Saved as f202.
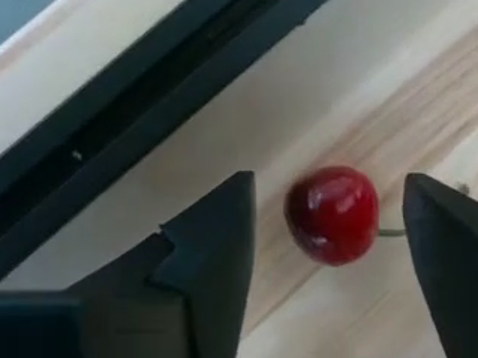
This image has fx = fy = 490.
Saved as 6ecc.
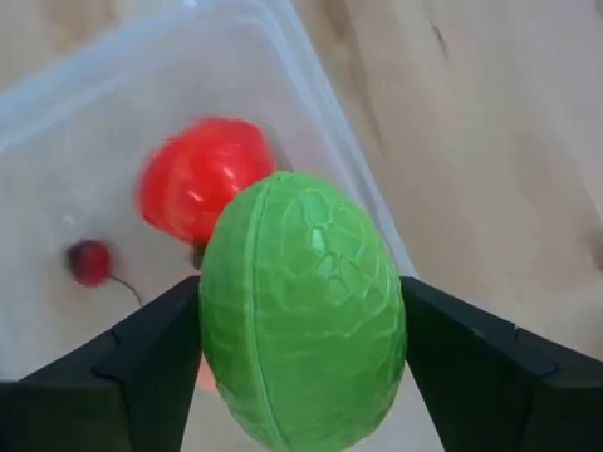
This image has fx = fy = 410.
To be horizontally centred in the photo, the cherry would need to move right.
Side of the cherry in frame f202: right.
